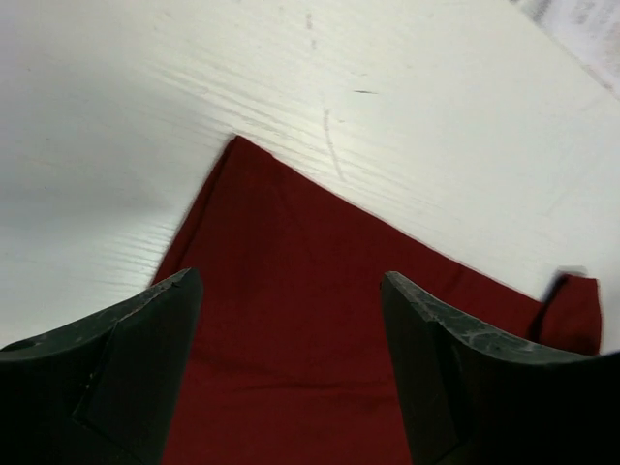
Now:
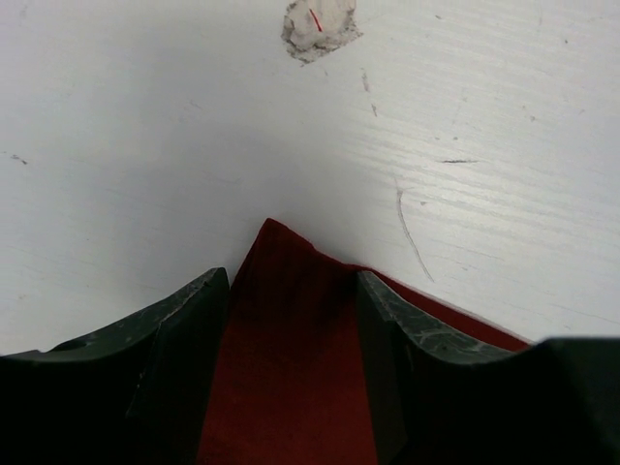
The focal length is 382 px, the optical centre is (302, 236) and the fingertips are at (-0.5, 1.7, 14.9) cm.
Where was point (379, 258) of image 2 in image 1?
[309, 162]
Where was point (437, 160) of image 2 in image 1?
[352, 89]
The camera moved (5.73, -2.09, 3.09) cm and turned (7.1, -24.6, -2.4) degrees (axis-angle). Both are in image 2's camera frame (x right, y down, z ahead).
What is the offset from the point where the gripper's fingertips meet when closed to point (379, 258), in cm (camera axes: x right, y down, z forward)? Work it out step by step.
Match in image 1: (309, 162)
Lens distortion: small
With the camera's turn undone = (309, 162) rotated by (-7.1, 24.6, 2.4) degrees = (486, 210)
Parallax in x = 486 - 379 = 107 px
Pixels from centre = 486 - 302 = 184 px
Depth = (focal length * move right - pixels from centre * move ahead) / parallax = (382 * 5.73 - 184 * 3.09) / 107 = (2188.86 - 568.56) / 107 = 1620.3 / 107 = 15.1 cm
Right of the camera = (x - centre x) * depth / focal length = (379 - 302) * 15.1 / 382 = 3.0 cm
Down from the camera = (y - centre y) * depth / focal length = (258 - 236) * 15.1 / 382 = 0.9 cm
Offset = (right, down, depth) - fingertips = (3.0, 0.9, 15.1) - (-0.5, 1.7, 14.9) = (3.5, -0.8, 0.2) cm
Between the fingers? maybe
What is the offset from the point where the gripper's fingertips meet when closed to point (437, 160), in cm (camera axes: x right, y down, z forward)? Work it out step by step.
Match in image 1: (352, 89)
Lens distortion: small
With the camera's turn undone = (352, 89) rotated by (-7.1, 24.6, 2.4) degrees = (541, 128)
Parallax in x = 541 - 437 = 104 px
Pixels from centre = 541 - 302 = 239 px
Depth = (focal length * move right - pixels from centre * move ahead) / parallax = (382 * 5.73 - 239 * 3.09) / 104 = (2188.86 - 738.51) / 104 = 1450.35 / 104 = 13.9 cm
Right of the camera = (x - centre x) * depth / focal length = (437 - 302) * 13.9 / 382 = 4.9 cm
Down from the camera = (y - centre y) * depth / focal length = (160 - 236) * 13.9 / 382 = -2.8 cm
Offset = (right, down, depth) - fingertips = (4.9, -2.8, 13.9) - (-0.5, 1.7, 14.9) = (5.4, -4.5, -1.0) cm
Between the fingers? no
